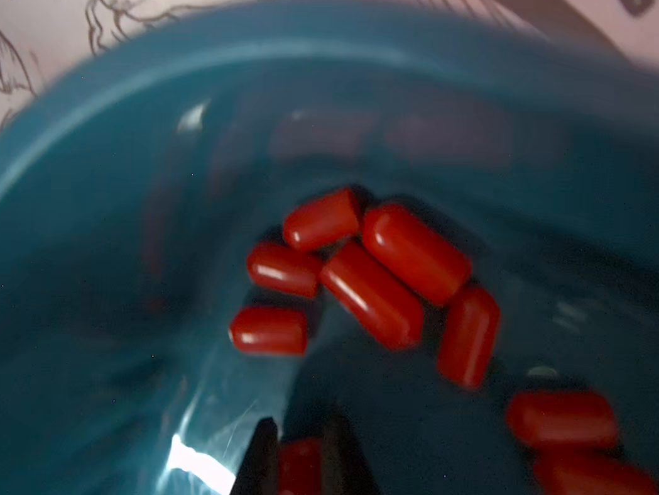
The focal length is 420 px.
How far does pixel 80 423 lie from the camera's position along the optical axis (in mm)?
84

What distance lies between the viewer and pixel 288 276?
0.097m

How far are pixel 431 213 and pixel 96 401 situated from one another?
0.078 m

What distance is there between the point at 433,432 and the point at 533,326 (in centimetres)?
3.1

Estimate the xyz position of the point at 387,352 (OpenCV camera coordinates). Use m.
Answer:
(0.013, 0.022, 0.100)

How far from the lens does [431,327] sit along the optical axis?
99 millimetres

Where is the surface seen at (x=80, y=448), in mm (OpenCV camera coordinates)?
(-51, 38, 87)

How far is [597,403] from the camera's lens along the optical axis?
0.296 ft

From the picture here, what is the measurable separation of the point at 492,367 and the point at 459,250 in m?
0.024

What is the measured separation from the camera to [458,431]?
9.9 centimetres

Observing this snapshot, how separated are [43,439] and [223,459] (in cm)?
4.5

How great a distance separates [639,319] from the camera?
91 mm

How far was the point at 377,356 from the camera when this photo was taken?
101 mm

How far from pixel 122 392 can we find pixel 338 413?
1.90 inches

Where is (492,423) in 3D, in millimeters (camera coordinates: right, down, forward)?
(34, 34, 98)

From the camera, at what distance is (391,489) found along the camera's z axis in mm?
77

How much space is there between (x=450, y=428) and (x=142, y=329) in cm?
7.0

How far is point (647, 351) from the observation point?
0.299 feet
